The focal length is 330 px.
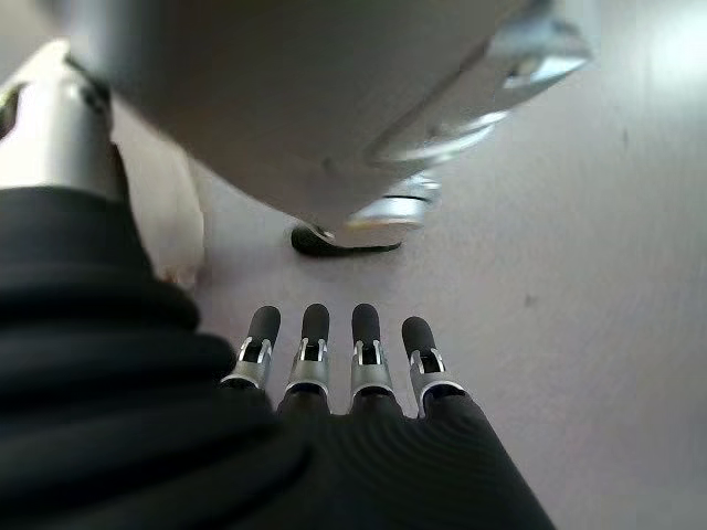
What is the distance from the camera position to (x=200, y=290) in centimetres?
54.8

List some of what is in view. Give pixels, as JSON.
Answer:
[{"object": "cushion", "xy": [171, 228]}]

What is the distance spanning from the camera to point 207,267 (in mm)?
540
